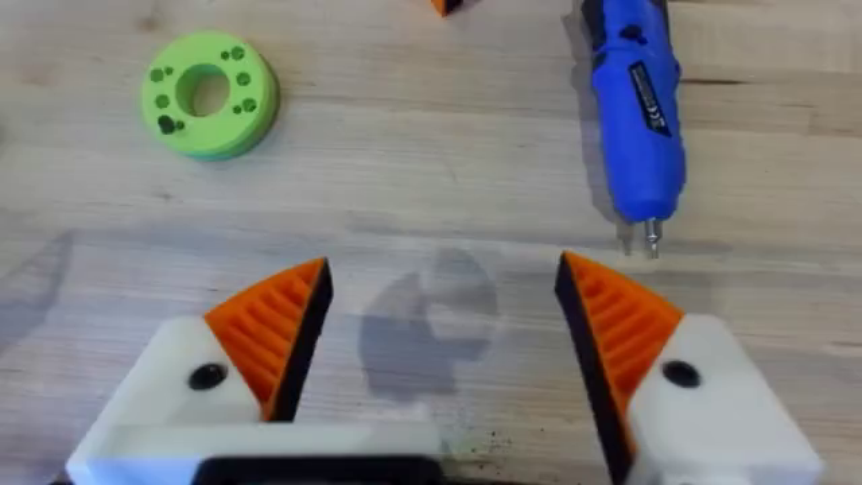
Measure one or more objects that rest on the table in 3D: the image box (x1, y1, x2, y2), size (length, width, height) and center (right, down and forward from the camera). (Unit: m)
1. green plastic ring: [141, 31, 279, 159], [0.091, 0.085, 0.023], [-0.152, -0.100, 0.344] m

